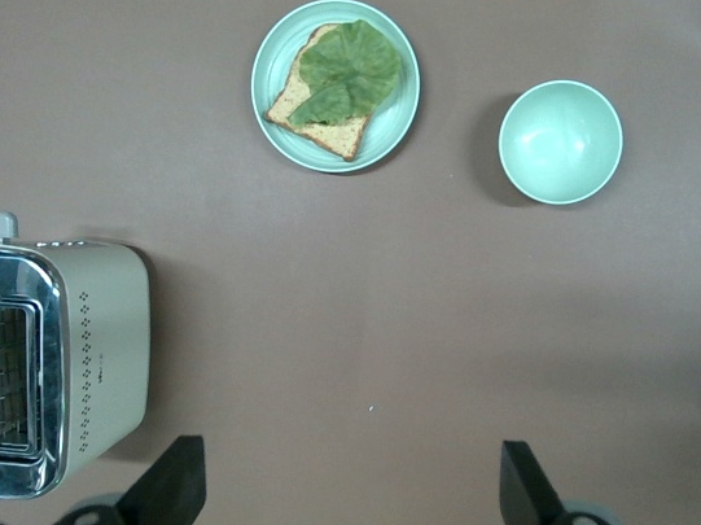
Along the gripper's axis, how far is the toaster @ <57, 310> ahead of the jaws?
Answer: 12.0 inches
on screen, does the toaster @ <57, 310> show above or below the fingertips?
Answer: above
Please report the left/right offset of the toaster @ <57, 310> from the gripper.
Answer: 11.7 inches to the left
